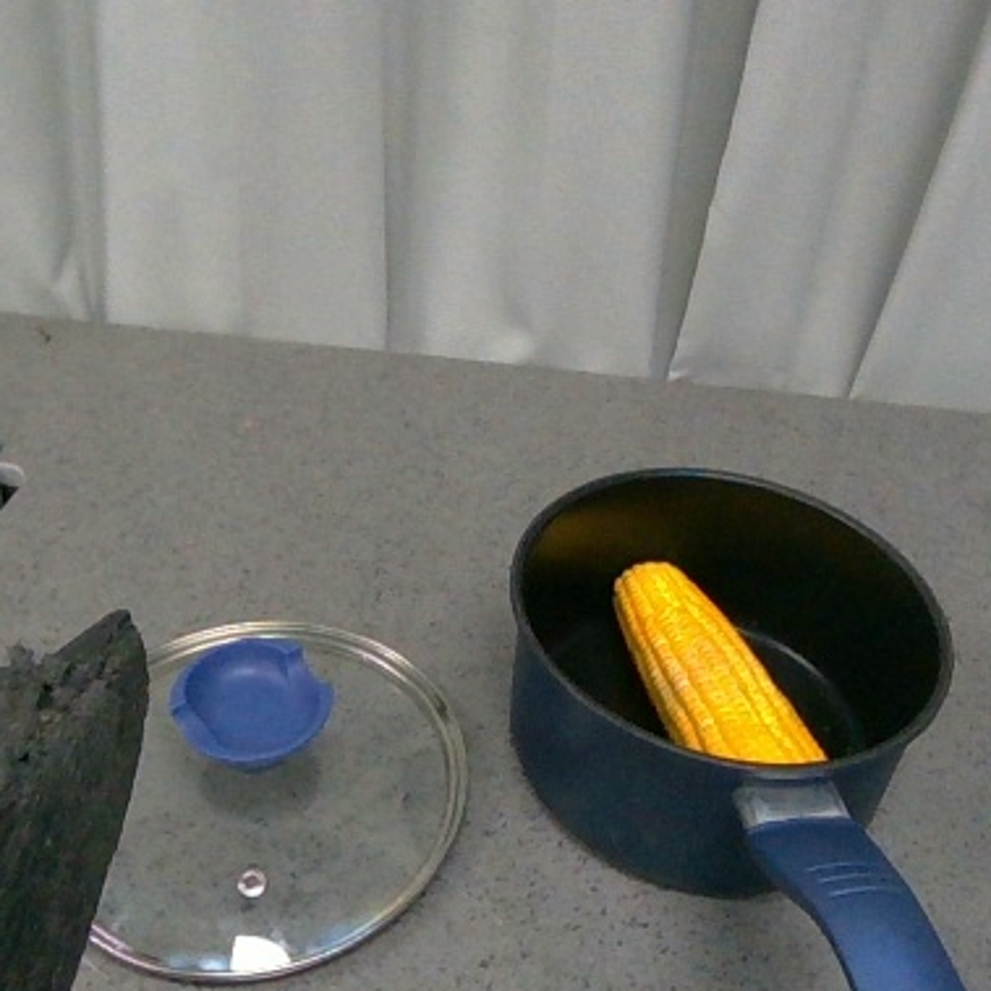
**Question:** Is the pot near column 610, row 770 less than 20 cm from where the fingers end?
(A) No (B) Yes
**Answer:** A

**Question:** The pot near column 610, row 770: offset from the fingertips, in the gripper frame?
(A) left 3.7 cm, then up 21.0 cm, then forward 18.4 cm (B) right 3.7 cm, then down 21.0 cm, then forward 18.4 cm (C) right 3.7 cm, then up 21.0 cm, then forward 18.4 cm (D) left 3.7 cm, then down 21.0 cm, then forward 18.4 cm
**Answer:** B

